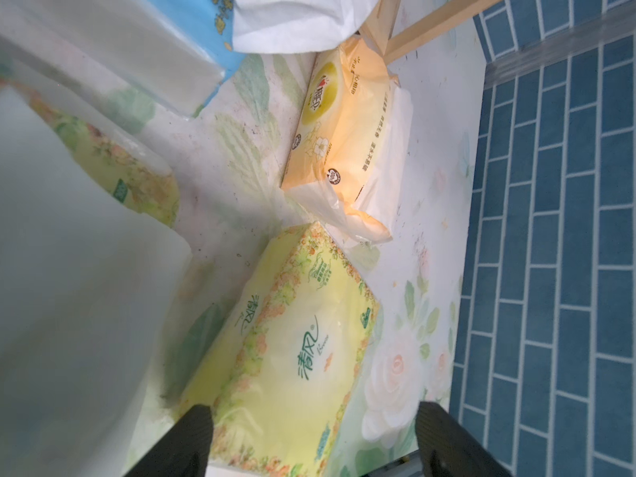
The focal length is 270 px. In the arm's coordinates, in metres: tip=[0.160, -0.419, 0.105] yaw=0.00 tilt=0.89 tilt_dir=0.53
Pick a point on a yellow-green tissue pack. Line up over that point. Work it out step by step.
Yellow-green tissue pack: pixel (275, 376)
Spot straight below the gripper: (242, 365)
Offset right in the image ≈ 0.017 m
Offset up in the image ≈ -0.010 m
Image right, in the arm's axes = (cos(yaw), sin(yaw)) = (cos(0.00), sin(0.00)) = (1.000, 0.000)
Image up, in the arm's axes = (-sin(yaw), cos(yaw)) = (0.000, 1.000)
Move = offset right × image right + offset up × image up = 0.017 × (1.000, 0.000) + (-0.010) × (0.000, 1.000) = (0.017, -0.010) m
Goal = tip + move = (0.160, -0.419) + (0.017, -0.010) = (0.177, -0.429) m
Length of the move = √(0.017² + (-0.010)²) = 0.01972 m
Lined up to begin with (within 0.02 m)? 0.01972 < 0.02, so yes
